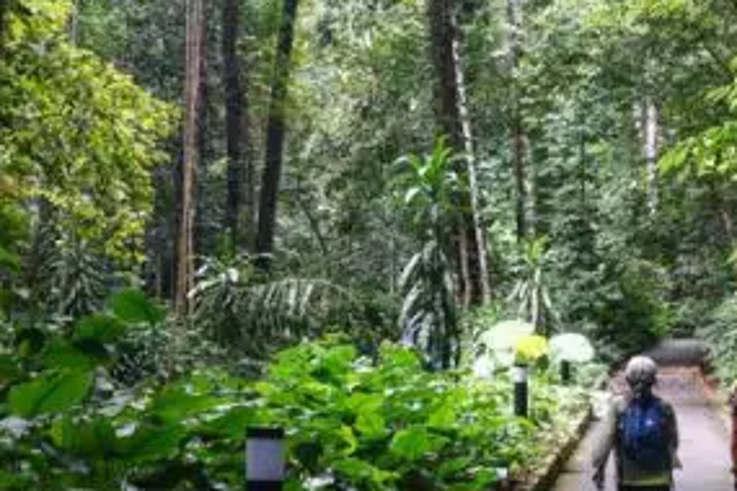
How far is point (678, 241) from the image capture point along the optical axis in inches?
1533

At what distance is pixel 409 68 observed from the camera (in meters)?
28.2

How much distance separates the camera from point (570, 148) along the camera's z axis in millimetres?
34472

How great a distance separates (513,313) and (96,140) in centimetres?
1500

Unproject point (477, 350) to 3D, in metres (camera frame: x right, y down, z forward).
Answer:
(1.79, 1.76, 20.76)

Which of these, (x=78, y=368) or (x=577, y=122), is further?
(x=577, y=122)

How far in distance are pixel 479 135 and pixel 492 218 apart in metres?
3.36

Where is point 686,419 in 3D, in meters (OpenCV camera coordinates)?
(5.63, 3.13, 22.75)

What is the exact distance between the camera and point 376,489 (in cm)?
733

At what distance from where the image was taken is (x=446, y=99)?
23.5 metres

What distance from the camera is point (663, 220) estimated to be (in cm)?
3667

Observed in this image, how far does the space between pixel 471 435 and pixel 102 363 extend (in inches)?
243

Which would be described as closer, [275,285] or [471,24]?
[275,285]

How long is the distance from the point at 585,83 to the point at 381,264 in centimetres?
882

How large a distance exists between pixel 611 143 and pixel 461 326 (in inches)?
643

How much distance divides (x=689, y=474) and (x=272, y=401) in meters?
9.07

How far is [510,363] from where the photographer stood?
1792 centimetres

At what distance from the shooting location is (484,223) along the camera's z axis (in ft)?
102

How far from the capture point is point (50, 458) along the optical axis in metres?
3.34

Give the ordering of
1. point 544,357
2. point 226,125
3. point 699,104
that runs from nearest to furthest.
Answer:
point 544,357 < point 699,104 < point 226,125

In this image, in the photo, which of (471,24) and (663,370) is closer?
(471,24)

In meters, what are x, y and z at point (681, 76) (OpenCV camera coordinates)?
(6.43, -3.54, 26.20)

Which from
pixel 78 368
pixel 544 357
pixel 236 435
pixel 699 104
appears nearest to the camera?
pixel 78 368
